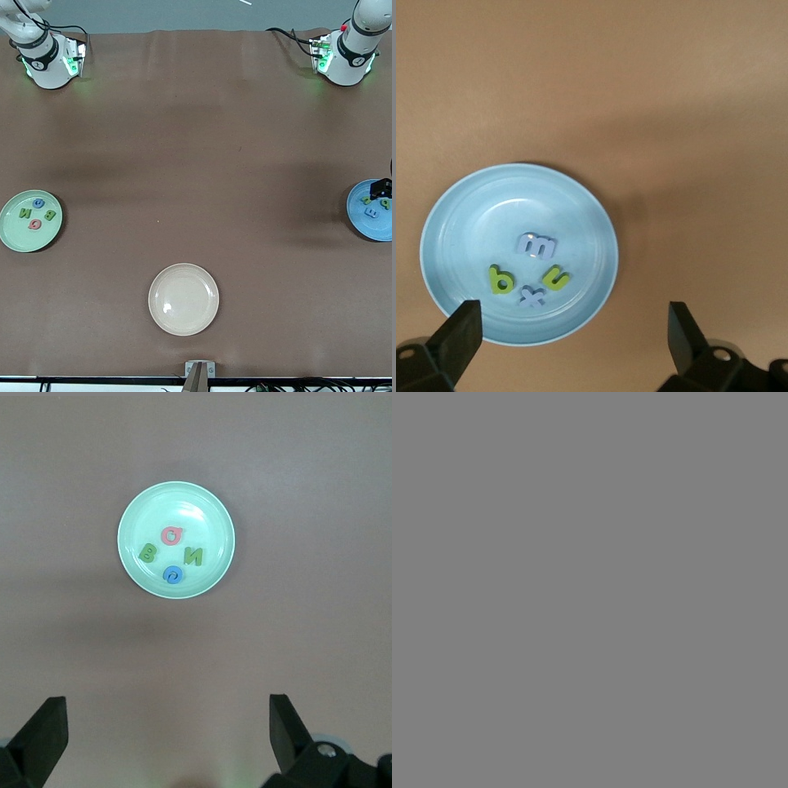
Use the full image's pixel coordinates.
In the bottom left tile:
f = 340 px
Distance the end effector must still advance to come level with the blue letter at [174, 575]?
A. 17.5 inches B. 28.3 inches
=> A
Determine the vertical component, in the gripper camera image, of the blue letter at [174, 575]'s offset from the gripper's pointing line.
=> 0.4 inches up
